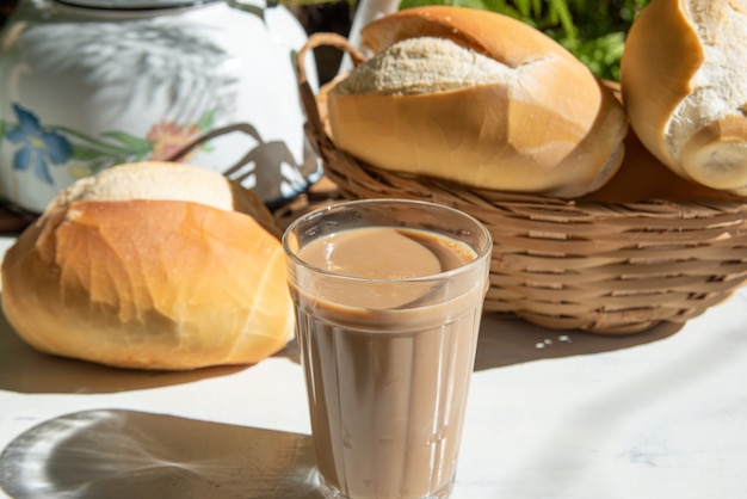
Question: How far is the spot at (x=740, y=315) from me, looking through this camera, in centimeters? No need to be exact. Use a full sentence.
Answer: From the look of it, the spot at (x=740, y=315) is 68 centimeters from the camera.

Question: Which is closer to where the photo was taken from, the spot at (x=420, y=307) or the crusty white bread roll at (x=477, y=104)? Use a full sentence.
Answer: Between the spot at (x=420, y=307) and the crusty white bread roll at (x=477, y=104), the one that comes first in depth is the spot at (x=420, y=307).

Question: Where along the depth axis is the spot at (x=323, y=419), counting from the camera, in centimeters? No need to be exact. Use a full sentence.
Answer: From the lens, the spot at (x=323, y=419) is about 54 centimeters away.

Question: How far from the camera would you say the spot at (x=241, y=53) is, in centimeters? No need to be exact. Use a full sentence.
Answer: The spot at (x=241, y=53) lies at roughly 71 centimeters from the camera.

Question: How far is the spot at (x=241, y=53) to the crusty white bread roll at (x=477, y=104), in centimeters? No need to be exact. Use a full sentence.
Answer: A string stretched from the spot at (x=241, y=53) to the crusty white bread roll at (x=477, y=104) would measure 16 centimeters.

Question: How far is the spot at (x=323, y=419) away from the spot at (x=740, y=315), in centimeters? No need to be exact. Use a full sentence.
Answer: The distance separating the spot at (x=323, y=419) and the spot at (x=740, y=315) is roughly 24 centimeters.

